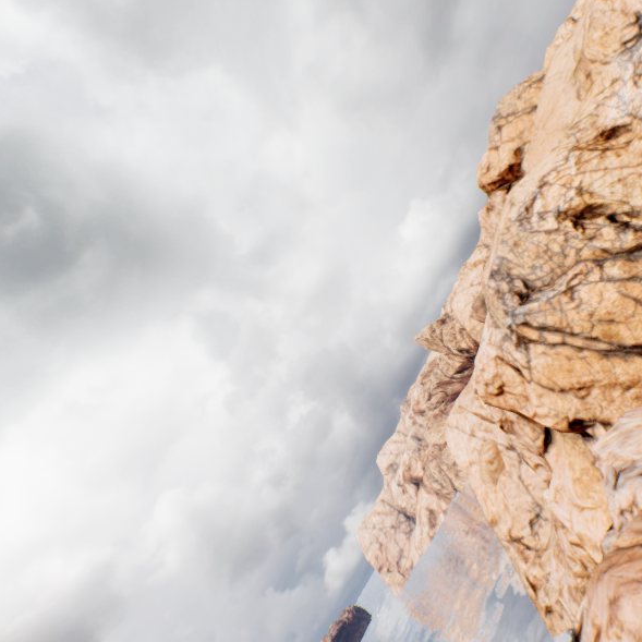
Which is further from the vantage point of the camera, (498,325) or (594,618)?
(498,325)

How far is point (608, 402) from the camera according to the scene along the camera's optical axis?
23.1 m

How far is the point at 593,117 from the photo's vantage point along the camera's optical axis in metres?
23.9

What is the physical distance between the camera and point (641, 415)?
507 inches

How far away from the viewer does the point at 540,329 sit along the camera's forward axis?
2417cm

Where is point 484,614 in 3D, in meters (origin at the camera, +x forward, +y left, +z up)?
(56.79, -26.86, -46.93)

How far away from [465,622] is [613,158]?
7571 centimetres

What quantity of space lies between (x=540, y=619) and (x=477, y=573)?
109ft

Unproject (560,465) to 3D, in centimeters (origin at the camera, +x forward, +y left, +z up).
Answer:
(2901, -2039, -1206)

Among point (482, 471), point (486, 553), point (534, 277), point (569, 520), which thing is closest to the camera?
point (534, 277)

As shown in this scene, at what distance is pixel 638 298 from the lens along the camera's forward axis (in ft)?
64.5

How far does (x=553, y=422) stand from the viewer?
26210 millimetres

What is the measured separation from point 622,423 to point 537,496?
3677 centimetres

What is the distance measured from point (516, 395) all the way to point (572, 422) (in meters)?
4.73

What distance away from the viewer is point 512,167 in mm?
41713

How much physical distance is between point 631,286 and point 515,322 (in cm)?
711

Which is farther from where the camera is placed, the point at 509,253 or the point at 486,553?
the point at 486,553

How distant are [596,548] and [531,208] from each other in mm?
25176

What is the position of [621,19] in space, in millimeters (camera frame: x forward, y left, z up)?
(21786, -20085, 19983)

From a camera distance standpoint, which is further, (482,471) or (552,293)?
(482,471)

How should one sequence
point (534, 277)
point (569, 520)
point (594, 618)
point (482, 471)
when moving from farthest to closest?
point (482, 471) > point (569, 520) > point (534, 277) > point (594, 618)

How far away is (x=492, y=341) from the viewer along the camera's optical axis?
29.7m

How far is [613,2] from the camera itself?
21.9 m
